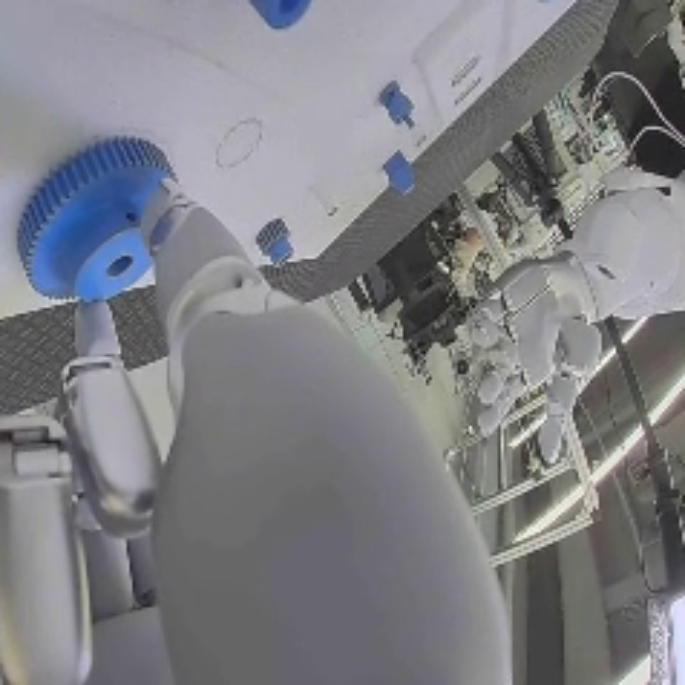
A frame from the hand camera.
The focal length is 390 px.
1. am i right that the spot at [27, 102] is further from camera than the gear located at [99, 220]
no
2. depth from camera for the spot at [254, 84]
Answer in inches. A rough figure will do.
around 5 inches
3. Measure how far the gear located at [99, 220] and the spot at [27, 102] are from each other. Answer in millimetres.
around 40 millimetres
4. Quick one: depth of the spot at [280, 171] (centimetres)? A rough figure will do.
around 20 centimetres
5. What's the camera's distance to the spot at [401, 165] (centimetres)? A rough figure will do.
around 31 centimetres
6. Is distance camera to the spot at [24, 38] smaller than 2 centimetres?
no
